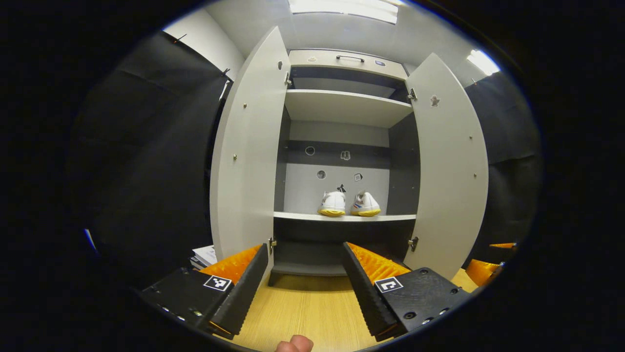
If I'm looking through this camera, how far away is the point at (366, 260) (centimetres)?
10.7

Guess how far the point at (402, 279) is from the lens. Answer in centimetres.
6.3

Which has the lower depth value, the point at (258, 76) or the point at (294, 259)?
point at (258, 76)

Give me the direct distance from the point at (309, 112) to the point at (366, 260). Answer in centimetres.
60.8

